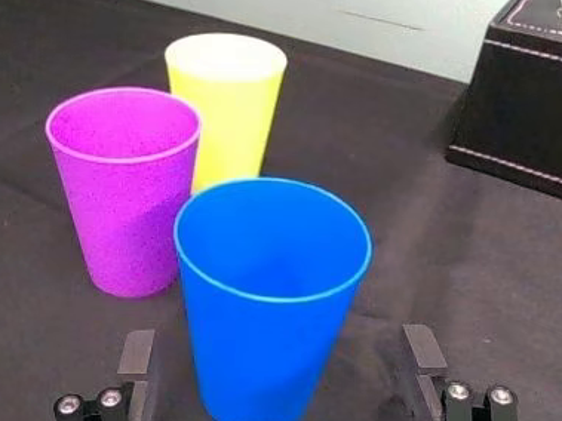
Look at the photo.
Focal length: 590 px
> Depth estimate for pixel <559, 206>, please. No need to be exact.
~37 cm
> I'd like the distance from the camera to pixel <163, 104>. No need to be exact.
~27 cm
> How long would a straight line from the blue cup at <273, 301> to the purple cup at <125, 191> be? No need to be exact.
~9 cm
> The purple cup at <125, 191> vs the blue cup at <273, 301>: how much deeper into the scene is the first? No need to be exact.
~6 cm
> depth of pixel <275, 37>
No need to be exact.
~57 cm
